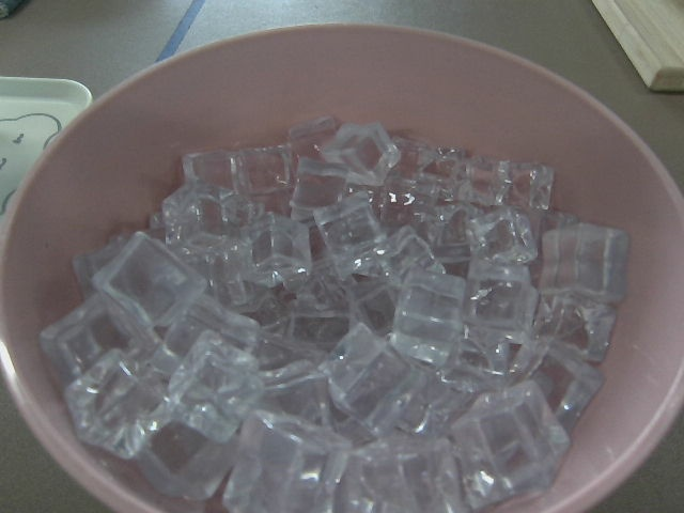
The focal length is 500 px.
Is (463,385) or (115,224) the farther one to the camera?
(115,224)

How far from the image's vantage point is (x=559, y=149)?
0.208m

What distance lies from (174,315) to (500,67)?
16.3 cm

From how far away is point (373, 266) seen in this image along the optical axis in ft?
0.612

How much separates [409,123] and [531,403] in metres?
0.143

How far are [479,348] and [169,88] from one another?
15.3 cm

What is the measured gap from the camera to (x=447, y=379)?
16.2cm

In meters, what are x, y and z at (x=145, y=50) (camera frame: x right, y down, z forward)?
(-0.152, -0.162, 0.385)

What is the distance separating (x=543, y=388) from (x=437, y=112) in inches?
5.16

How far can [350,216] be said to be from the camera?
0.632 ft

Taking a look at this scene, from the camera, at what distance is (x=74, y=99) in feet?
1.110

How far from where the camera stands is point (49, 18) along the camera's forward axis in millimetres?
416

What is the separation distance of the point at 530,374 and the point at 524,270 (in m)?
0.040

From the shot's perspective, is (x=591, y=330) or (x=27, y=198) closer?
(x=27, y=198)

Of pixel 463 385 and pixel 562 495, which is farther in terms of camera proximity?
pixel 463 385

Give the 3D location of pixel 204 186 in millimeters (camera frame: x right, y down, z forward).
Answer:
(-57, -30, 204)

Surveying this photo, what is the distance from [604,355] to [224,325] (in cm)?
12.5

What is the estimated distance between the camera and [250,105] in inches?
8.62

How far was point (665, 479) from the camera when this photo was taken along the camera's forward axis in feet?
0.635

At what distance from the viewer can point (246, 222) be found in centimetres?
20.0

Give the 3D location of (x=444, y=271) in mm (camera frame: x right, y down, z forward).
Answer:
(38, 5, 188)

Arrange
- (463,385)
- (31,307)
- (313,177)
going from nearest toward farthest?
1. (31,307)
2. (463,385)
3. (313,177)

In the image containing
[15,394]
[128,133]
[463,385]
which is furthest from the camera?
[128,133]
